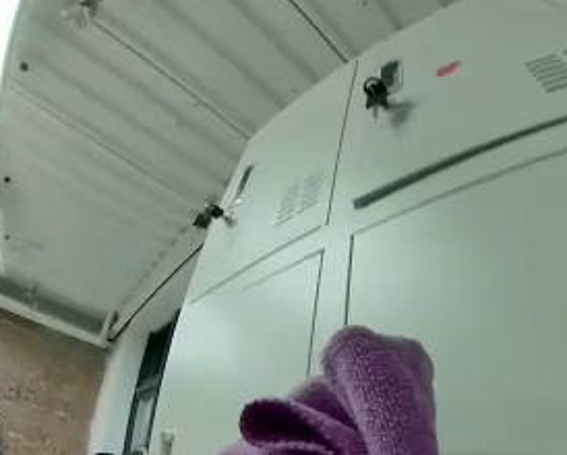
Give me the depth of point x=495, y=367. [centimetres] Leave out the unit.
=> 10.9
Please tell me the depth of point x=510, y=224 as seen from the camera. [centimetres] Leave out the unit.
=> 15.0
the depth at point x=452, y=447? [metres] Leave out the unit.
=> 0.101
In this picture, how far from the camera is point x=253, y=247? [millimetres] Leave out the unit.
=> 392
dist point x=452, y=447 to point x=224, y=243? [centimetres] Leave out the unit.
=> 42.0
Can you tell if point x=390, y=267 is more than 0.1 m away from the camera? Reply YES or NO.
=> YES
